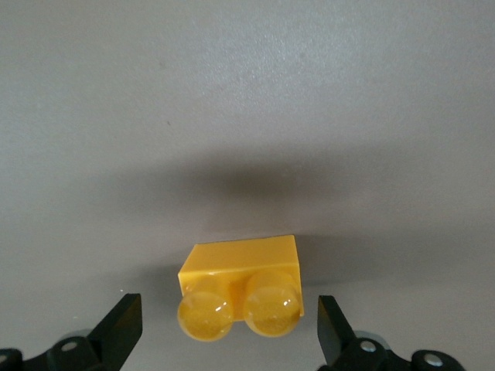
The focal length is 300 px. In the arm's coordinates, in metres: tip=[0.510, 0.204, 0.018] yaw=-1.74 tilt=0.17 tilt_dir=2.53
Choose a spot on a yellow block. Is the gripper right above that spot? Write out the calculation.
Yellow block: pixel (244, 280)
Going straight down, the gripper lands at: (231, 302)
Gap right in the image ≈ 0.008 m
Gap up in the image ≈ 0.018 m
Image right, in the arm's axes = (cos(yaw), sin(yaw)) = (cos(-1.74), sin(-1.74)) = (-0.168, -0.986)
Image up, in the arm's axes = (-sin(yaw), cos(yaw)) = (0.986, -0.168)
Move = gap right × image right + gap up × image up = 0.008 × (-0.168, -0.986) + 0.018 × (0.986, -0.168) = (0.016, -0.011) m
New position = tip + move = (0.510, 0.204) + (0.016, -0.011) = (0.526, 0.193) m
Length of the move = √(0.016² + (-0.011)²) = 0.019 m
Lined up (within 0.02 m)? 0.019 < 0.02, so yes
